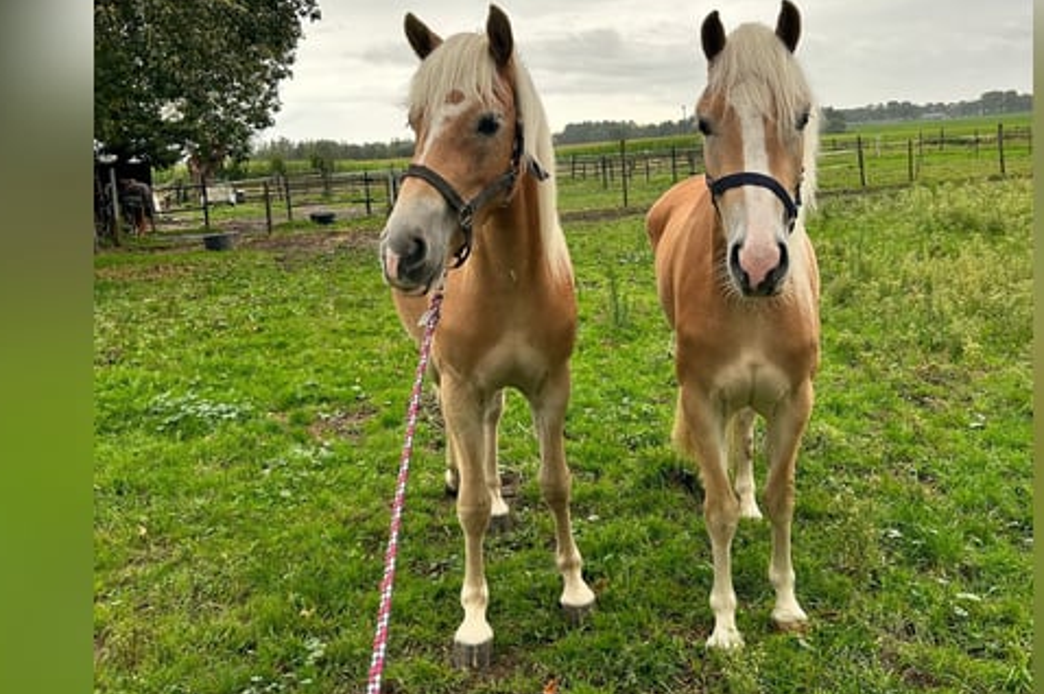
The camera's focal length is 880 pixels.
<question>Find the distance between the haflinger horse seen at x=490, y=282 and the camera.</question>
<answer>212.6 cm</answer>
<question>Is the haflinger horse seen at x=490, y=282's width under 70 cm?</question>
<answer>Yes</answer>
